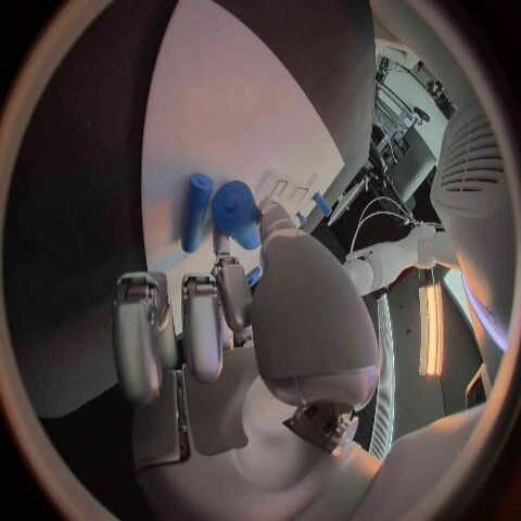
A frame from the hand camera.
### how big is the blue cylinder at (199, 210) lengthwise
4.7 cm

### how far away is the blue cylinder at (199, 210) from the camera in this shot
8.3 cm

